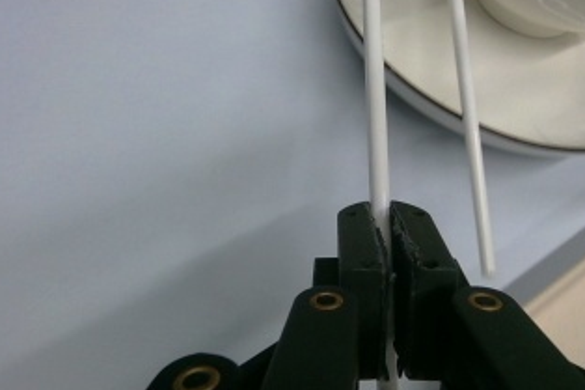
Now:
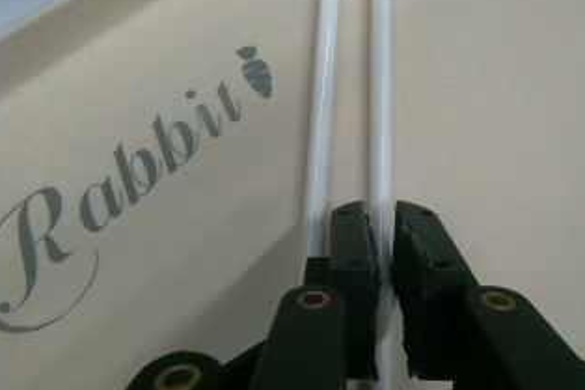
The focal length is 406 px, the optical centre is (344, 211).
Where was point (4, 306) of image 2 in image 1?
out of view
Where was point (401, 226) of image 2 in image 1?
on the gripper
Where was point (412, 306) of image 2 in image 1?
on the gripper
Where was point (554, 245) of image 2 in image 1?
out of view
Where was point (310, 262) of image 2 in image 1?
on the gripper
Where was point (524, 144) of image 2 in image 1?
out of view
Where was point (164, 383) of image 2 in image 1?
on the gripper
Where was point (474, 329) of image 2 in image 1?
on the gripper
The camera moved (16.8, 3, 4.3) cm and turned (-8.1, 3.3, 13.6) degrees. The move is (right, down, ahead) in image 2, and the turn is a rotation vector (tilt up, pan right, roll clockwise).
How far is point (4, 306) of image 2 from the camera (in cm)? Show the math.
Match in image 1: out of view, so can't triangulate
Depth ≈ 10.1 cm
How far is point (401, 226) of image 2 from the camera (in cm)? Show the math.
Match in image 1: it moves with the camera, so can't triangulate
Depth ≈ 9.2 cm
